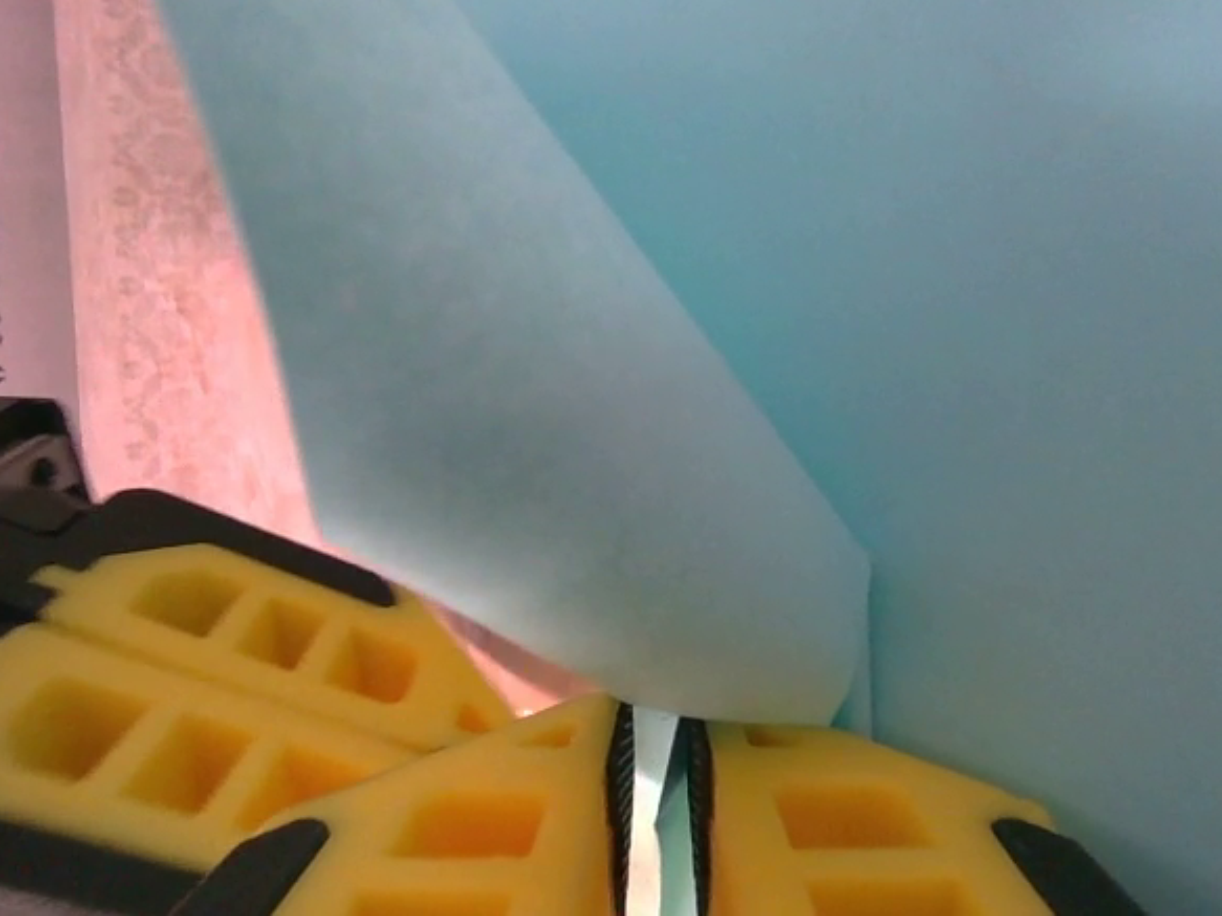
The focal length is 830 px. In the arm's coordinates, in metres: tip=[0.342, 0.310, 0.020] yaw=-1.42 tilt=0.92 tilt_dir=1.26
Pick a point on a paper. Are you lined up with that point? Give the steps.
Paper: at (1036, 225)
Going straight down, the gripper lands at: (682, 726)
Offset right in the image ≈ 0.036 m
Offset up in the image ≈ 0.053 m
Image right, in the arm's axes = (cos(yaw), sin(yaw)) = (cos(-1.42), sin(-1.42)) = (0.150, -0.989)
Image up, in the arm's axes = (-sin(yaw), cos(yaw)) = (0.989, 0.150)
Move = offset right × image right + offset up × image up = 0.036 × (0.150, -0.989) + 0.053 × (0.989, 0.150) = (0.058, -0.028) m
New position = tip + move = (0.342, 0.310) + (0.058, -0.028) = (0.400, 0.282) m
Length of the move = √(0.058² + (-0.028)²) = 0.064 m
Lined up (within 0.02 m)? 0.064 ≥ 0.02, so no
